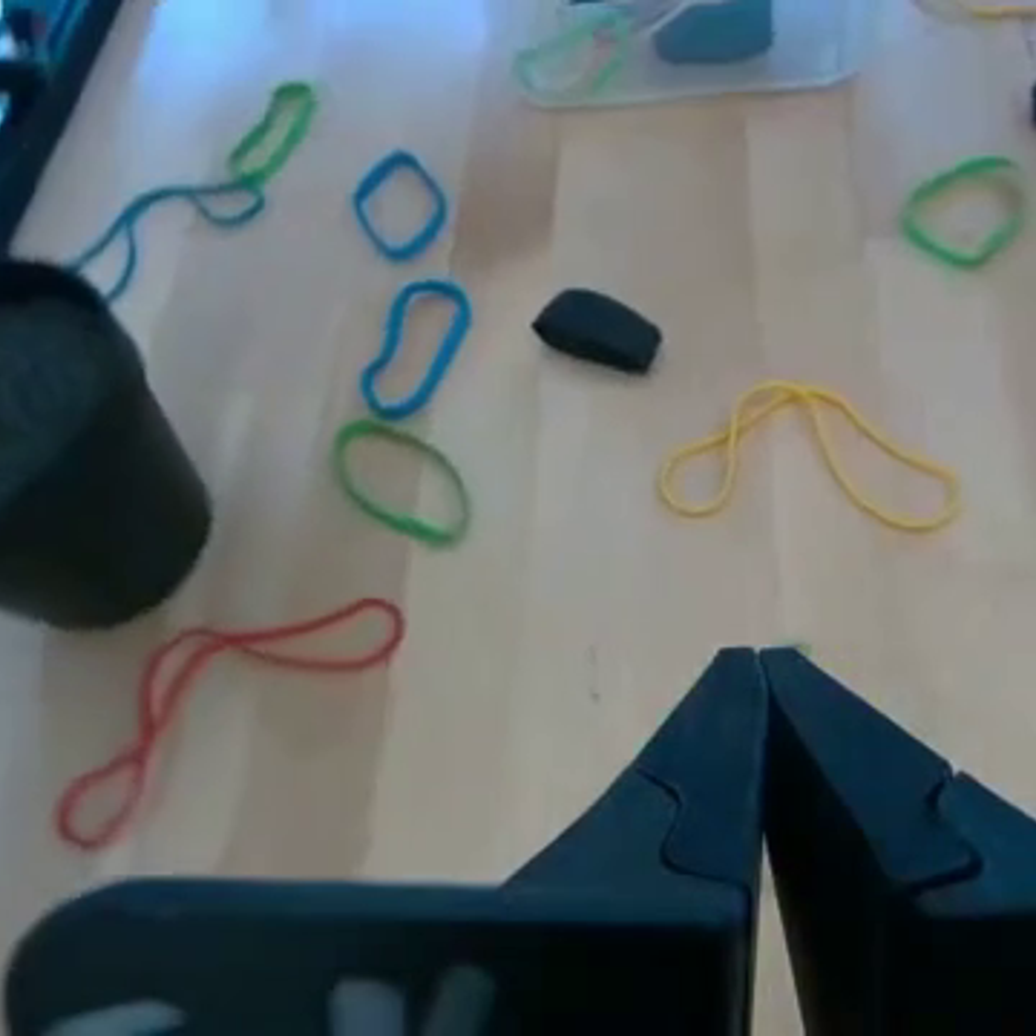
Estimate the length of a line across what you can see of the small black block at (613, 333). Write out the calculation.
Actual size ≈ 5.1 cm
Endpoints: (544, 310), (658, 349)
Apparent size = √((658 - 544)² + (349 - 310)²) = 120 px
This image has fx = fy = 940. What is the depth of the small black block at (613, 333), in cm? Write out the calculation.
Distance = focal length × actual size / apparent size = 940 × 5.1 / 120 = 40.0 cm
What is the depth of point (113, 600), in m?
0.341
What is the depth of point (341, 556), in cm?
36.2
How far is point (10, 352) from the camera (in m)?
0.320
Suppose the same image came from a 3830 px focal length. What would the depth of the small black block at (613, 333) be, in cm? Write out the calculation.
Distance = focal length × actual size / apparent size = 3830 × 5.1 / 120 = 162.8 cm
